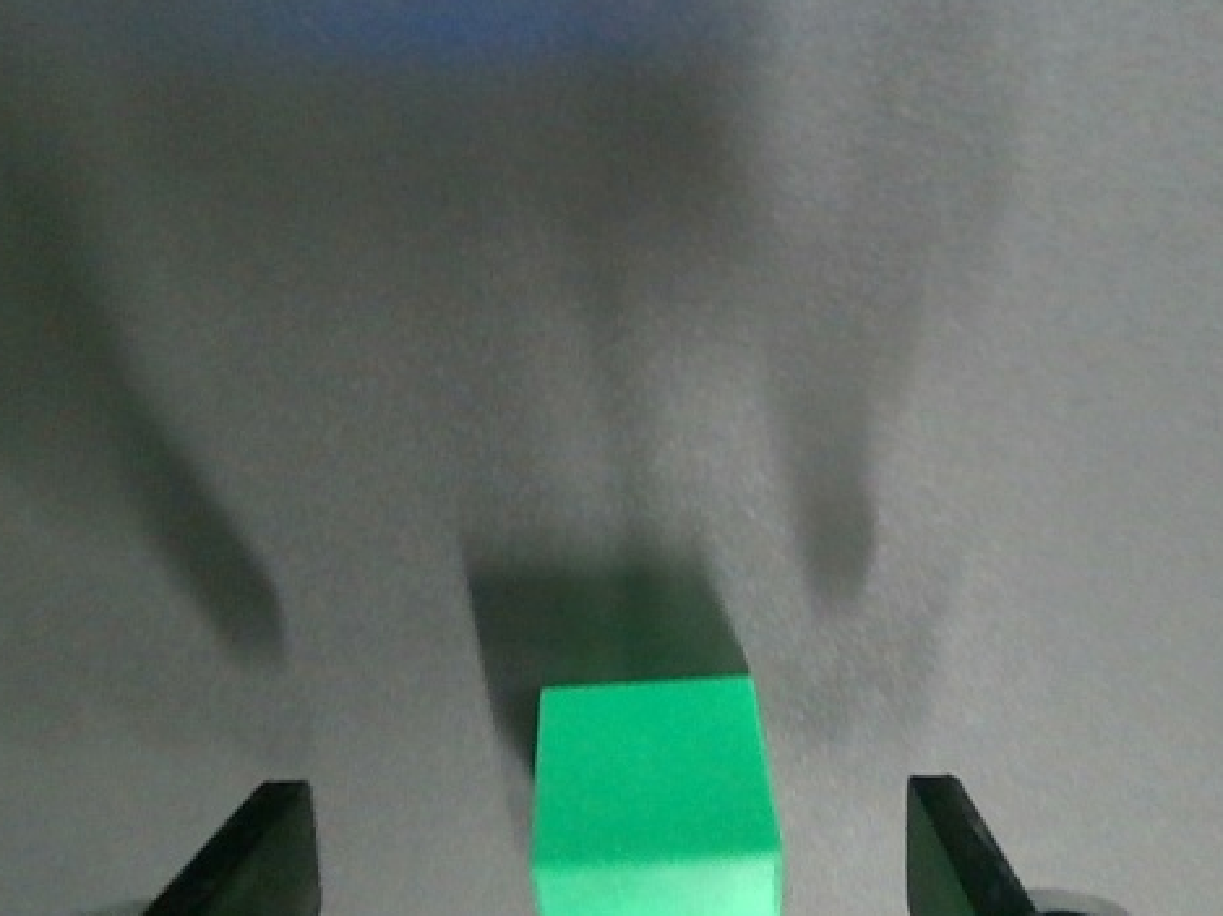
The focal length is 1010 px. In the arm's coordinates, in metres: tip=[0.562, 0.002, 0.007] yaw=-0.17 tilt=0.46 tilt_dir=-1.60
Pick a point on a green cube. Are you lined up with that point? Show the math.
Green cube: pixel (655, 831)
Spot straight below the gripper: (614, 845)
Offset right in the picture ≈ 0.006 m
Offset up in the picture ≈ 0.022 m
Picture right, in the arm's axes = (cos(yaw), sin(yaw)) = (cos(-0.17), sin(-0.17)) = (0.986, -0.169)
Picture up, in the arm's axes = (-sin(yaw), cos(yaw)) = (0.169, 0.986)
Move = offset right × picture right + offset up × picture up = 0.006 × (0.986, -0.169) + 0.022 × (0.169, 0.986) = (0.010, 0.021) m
New position = tip + move = (0.562, 0.002) + (0.010, 0.021) = (0.572, 0.023) m
Length of the move = √(0.010² + 0.021²) = 0.023 m
Lined up (within 0.02 m)? 0.023 ≥ 0.02, so no
